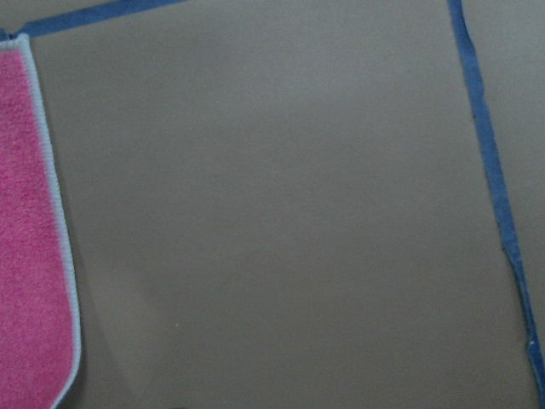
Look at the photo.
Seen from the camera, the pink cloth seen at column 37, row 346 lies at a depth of 24.0 centimetres.
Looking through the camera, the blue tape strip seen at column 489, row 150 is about 24.0 centimetres away.
